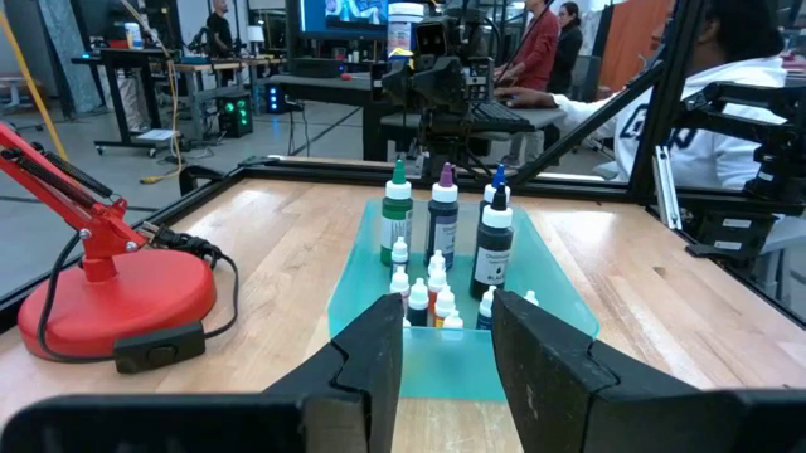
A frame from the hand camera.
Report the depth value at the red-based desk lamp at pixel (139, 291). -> Roughly 0.363m.
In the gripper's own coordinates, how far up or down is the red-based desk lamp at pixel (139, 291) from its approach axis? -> Down: 0.120m.
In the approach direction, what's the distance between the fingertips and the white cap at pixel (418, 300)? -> Roughly 0.218m.
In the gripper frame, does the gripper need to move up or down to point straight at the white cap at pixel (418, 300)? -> Down.
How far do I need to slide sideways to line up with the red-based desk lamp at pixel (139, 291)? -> Left: 0.251m.
